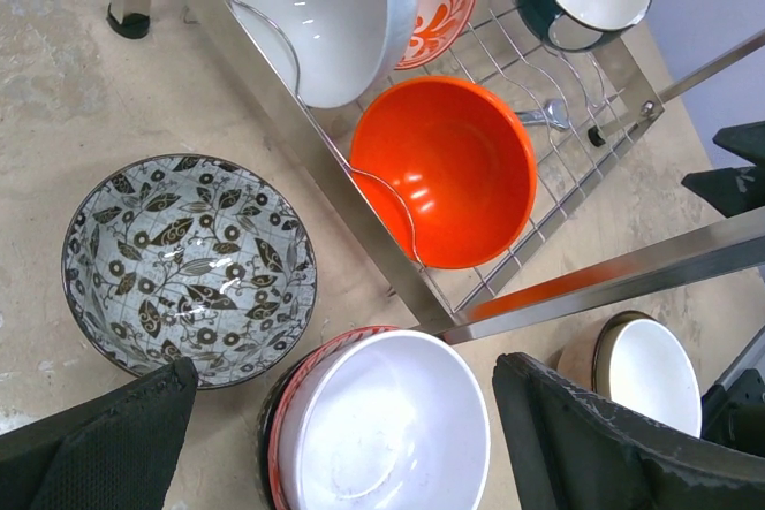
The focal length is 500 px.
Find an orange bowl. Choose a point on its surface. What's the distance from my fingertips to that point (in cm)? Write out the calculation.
Where the fingertips would meet: at (353, 365), depth ≈ 14.8 cm
Orange bowl: at (441, 143), depth ≈ 29.2 cm
Ahead = object depth - fingertip depth = 29.2 - 14.8 = 14.4 cm
Right of the fingertips ≈ 4.4 cm
Down from the fingertips ≈ -10.6 cm
Straight-line distance = √(ahead² + right² + down²) = √(14.4² + 4.4² + (-10.6)²) = 18.4 cm
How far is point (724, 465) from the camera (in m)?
0.07
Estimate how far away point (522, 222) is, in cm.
29.0
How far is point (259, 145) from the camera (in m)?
0.33
